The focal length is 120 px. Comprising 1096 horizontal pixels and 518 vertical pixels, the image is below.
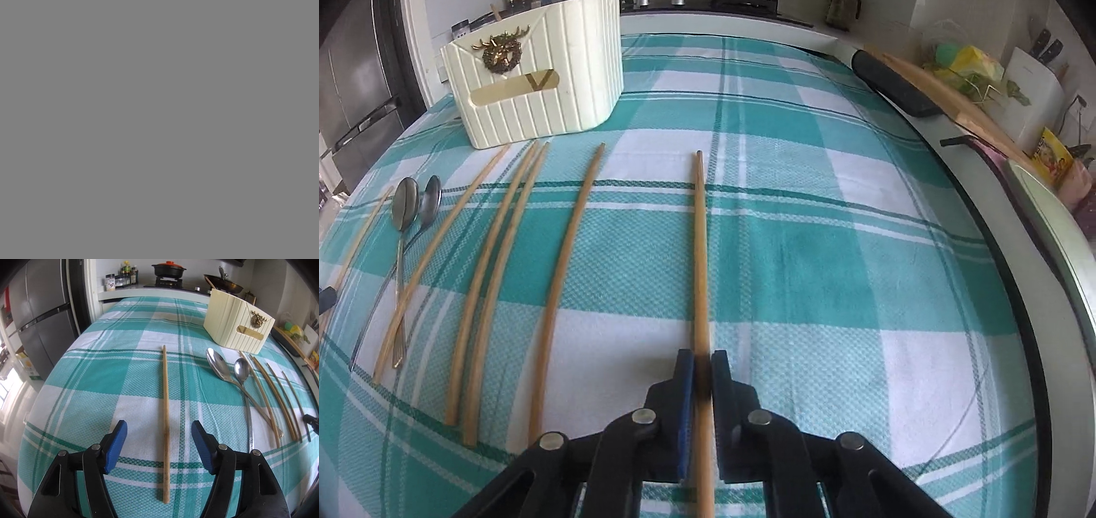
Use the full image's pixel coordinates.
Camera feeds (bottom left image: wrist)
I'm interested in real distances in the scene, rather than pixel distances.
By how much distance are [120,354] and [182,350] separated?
4.24 inches

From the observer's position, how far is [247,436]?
0.116 m

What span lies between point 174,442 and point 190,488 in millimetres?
51

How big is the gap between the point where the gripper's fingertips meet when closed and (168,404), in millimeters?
24

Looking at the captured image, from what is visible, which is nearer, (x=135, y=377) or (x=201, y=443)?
(x=201, y=443)

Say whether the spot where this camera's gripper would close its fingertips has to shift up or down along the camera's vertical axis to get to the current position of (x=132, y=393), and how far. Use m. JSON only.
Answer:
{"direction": "up", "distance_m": 0.032}

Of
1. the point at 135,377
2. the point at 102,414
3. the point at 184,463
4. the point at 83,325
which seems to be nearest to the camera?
the point at 184,463

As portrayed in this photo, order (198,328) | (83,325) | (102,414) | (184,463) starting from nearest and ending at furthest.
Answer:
(184,463)
(102,414)
(198,328)
(83,325)

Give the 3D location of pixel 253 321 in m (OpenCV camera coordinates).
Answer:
(0.194, -0.143, 0.165)

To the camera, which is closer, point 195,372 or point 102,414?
point 102,414

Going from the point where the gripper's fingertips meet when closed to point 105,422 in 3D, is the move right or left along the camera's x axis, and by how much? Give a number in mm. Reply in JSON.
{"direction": "left", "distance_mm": 57}

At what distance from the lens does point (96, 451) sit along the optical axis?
65 millimetres

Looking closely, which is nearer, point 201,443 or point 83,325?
point 201,443

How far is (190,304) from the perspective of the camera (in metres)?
0.449

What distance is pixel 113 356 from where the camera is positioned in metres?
0.185

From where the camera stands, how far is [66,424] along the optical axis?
0.112 meters

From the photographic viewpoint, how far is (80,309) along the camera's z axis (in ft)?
1.458

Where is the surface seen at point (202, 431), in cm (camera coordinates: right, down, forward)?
(3.5, 3.2, 9.0)

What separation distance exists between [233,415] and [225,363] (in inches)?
3.47

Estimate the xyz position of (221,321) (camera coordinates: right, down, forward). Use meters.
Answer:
(0.129, -0.141, 0.199)

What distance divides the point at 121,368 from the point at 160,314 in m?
0.259

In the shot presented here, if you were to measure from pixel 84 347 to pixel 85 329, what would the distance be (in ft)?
1.664

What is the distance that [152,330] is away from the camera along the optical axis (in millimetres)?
247

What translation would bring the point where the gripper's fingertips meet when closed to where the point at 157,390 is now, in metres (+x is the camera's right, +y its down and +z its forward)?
(-0.001, -0.036, 0.020)

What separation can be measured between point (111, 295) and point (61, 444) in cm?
66.7

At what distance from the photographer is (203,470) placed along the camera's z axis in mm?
95

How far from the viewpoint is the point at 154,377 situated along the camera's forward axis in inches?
6.42
